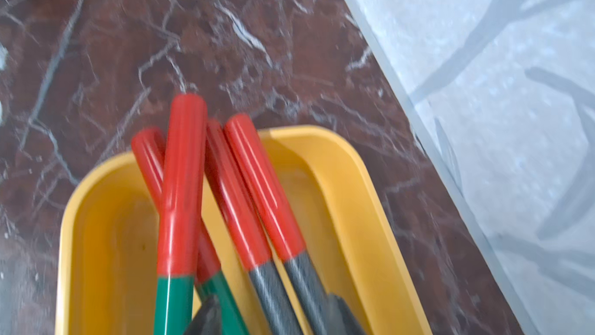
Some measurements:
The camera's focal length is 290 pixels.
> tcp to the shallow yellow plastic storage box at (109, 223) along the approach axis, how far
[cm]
13.4 centimetres
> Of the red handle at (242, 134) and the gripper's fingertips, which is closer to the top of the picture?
The red handle at (242, 134)
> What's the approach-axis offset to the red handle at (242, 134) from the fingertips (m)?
0.148 metres
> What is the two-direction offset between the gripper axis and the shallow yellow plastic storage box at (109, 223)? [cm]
14.3 centimetres left and 8.5 centimetres down
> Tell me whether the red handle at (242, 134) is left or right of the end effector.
Left
